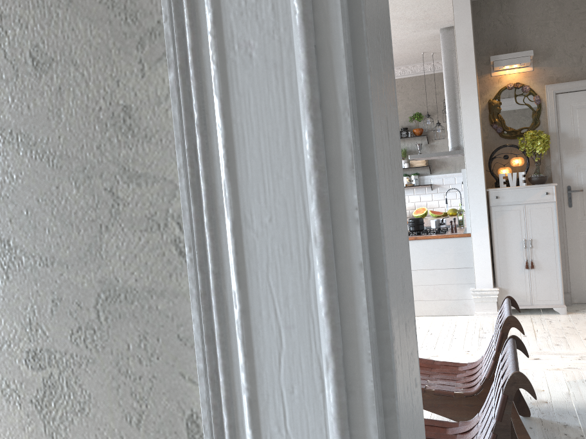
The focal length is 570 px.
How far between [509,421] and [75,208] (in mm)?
1849

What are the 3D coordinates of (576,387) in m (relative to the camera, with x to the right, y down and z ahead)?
(1.85, 1.09, 3.65)

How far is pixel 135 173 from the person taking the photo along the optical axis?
0.66 metres

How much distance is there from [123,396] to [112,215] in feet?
0.71

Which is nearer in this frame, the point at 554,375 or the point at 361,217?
the point at 361,217

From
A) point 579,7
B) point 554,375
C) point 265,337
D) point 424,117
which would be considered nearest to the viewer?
point 265,337

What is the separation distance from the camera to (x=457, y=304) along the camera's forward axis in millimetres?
5859

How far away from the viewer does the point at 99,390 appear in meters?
0.70

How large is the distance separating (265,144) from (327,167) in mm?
69

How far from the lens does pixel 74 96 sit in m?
0.69

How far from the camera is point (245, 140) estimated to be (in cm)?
59

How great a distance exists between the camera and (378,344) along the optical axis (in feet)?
1.92

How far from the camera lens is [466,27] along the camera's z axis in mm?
5576

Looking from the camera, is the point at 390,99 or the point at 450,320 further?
the point at 450,320

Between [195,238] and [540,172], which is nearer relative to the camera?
[195,238]

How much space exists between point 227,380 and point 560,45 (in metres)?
6.14

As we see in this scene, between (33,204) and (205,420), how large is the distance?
34 cm

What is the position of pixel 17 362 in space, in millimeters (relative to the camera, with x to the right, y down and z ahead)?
(-350, 182, 744)

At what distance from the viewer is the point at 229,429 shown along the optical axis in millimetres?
618

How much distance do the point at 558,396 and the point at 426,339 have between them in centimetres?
165

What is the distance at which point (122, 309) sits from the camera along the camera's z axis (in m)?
0.68

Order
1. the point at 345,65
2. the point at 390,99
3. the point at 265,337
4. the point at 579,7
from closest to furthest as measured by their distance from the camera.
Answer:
the point at 345,65, the point at 265,337, the point at 390,99, the point at 579,7

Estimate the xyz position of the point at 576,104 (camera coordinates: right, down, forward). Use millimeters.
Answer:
(2899, -1172, 5680)
